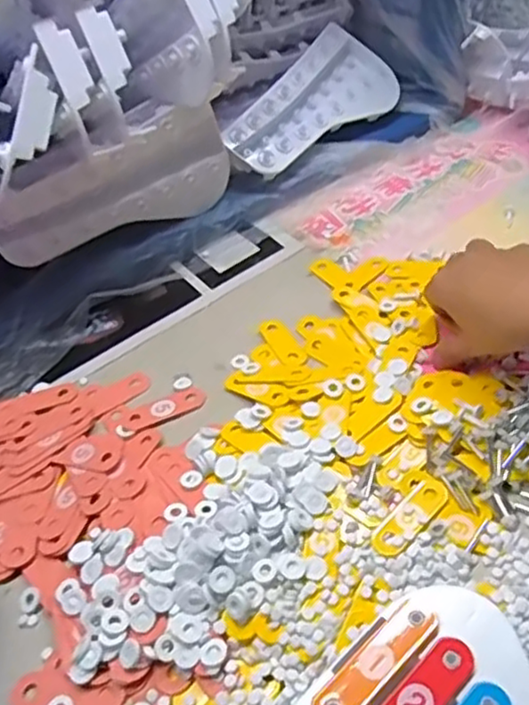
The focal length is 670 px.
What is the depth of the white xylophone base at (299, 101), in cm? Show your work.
Endpoints: (368, 48), (245, 171)
Real size ≈ 19.4 cm
Apparent size = √((368 - 245)² + (171 - 48)²) = 174 px
Depth = focal length · real size / apparent size = 670 · 19.4 / 174 = 74.7 cm
